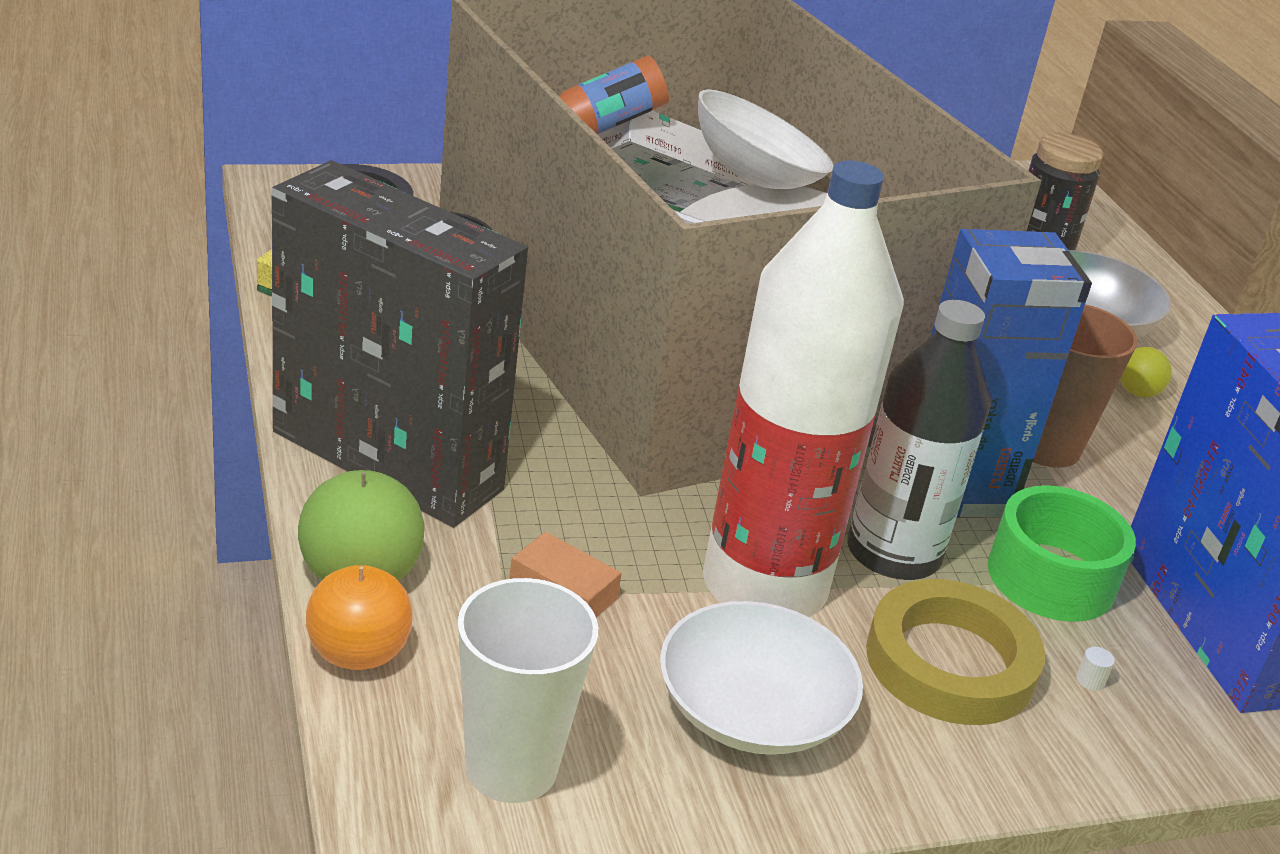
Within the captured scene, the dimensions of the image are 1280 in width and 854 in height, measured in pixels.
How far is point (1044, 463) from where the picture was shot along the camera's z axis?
1263 mm

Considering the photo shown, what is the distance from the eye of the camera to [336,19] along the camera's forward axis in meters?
1.59

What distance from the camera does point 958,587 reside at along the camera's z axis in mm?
1089

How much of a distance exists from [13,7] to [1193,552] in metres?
2.81

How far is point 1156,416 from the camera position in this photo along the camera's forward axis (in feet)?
4.42

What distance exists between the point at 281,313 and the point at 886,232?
16.71 inches

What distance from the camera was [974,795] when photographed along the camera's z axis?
967 millimetres

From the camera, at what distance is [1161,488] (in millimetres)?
1134

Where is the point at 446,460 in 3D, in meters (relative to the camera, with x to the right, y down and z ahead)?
(-0.130, 0.023, 1.082)

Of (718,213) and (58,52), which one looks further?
(58,52)

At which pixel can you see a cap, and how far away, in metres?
(1095,668), 1.048 metres

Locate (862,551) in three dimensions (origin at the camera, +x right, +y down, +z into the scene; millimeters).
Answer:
(156, 88, 1130)

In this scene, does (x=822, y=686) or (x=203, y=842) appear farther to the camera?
(x=203, y=842)

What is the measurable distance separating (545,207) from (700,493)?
250 millimetres

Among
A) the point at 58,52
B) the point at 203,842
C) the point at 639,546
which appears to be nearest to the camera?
the point at 639,546

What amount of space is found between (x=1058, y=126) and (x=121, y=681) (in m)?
2.36

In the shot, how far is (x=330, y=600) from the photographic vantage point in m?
0.96

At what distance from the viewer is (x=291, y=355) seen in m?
1.12
